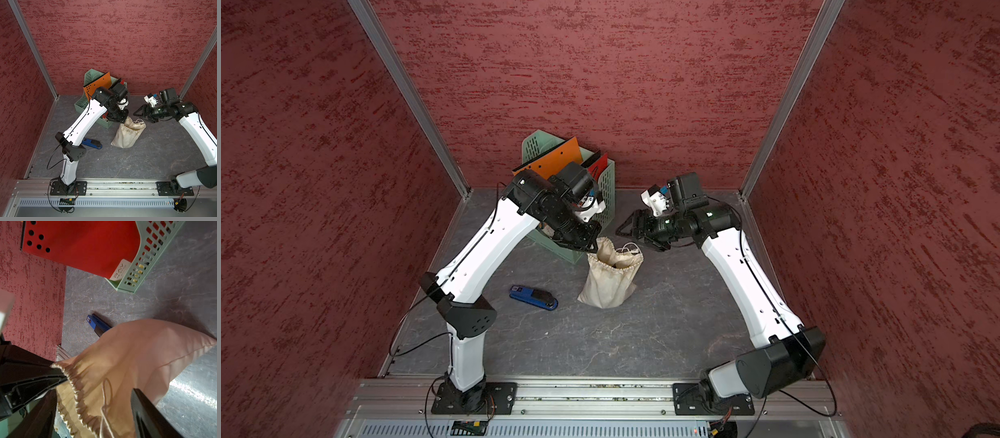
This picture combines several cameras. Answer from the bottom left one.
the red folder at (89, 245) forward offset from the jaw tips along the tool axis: 22 centimetres
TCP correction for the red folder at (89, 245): Left by 1 centimetre and up by 11 centimetres
